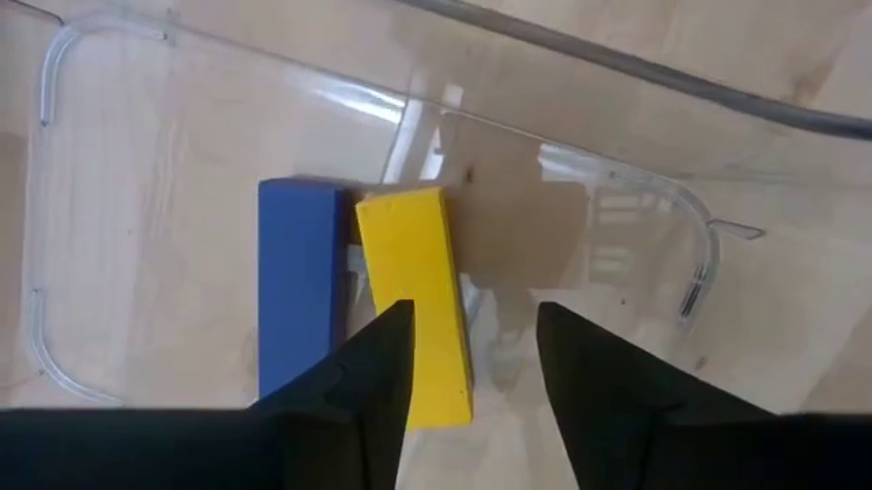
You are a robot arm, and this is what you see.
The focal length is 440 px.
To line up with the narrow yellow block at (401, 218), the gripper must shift left.
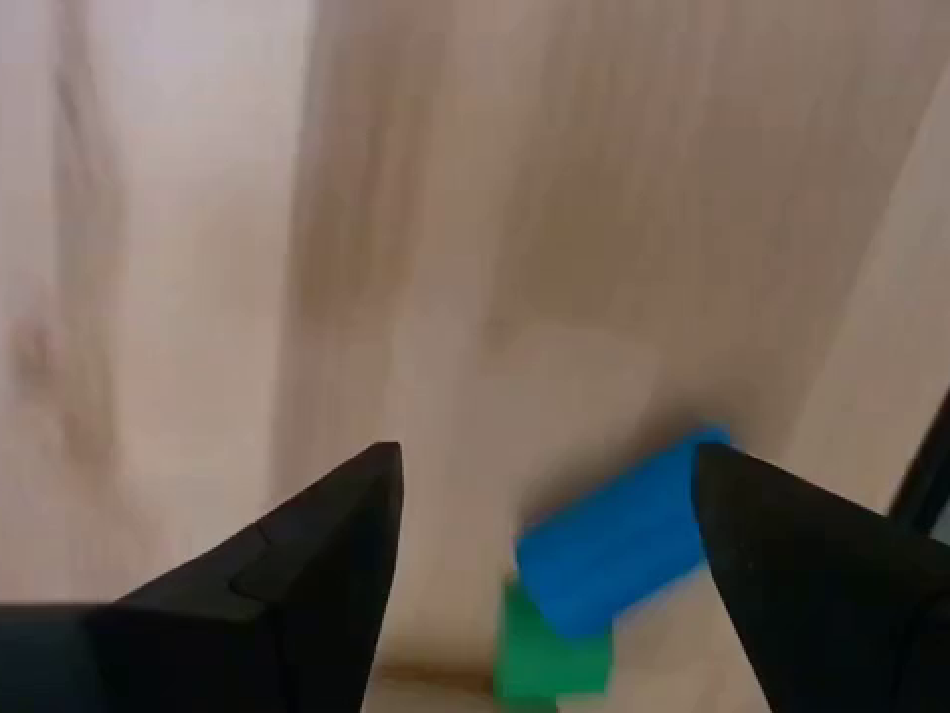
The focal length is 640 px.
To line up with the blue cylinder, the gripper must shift right.
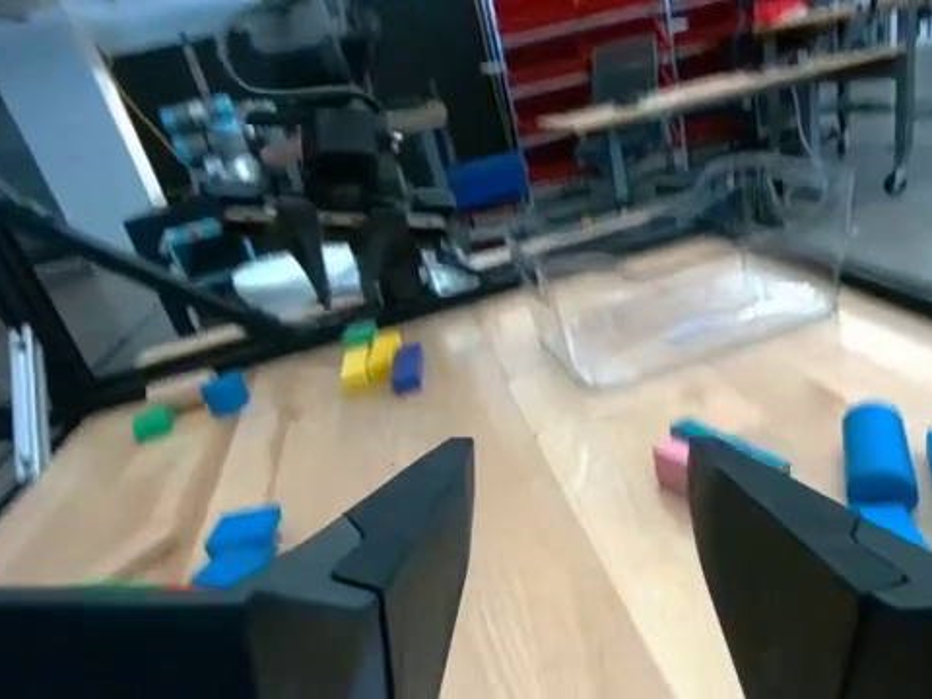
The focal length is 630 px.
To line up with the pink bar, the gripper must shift right.
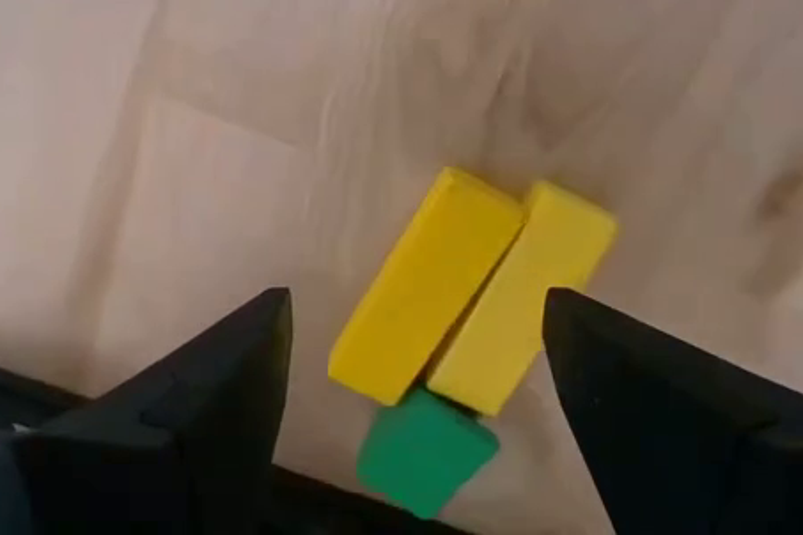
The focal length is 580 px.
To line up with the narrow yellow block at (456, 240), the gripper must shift right.
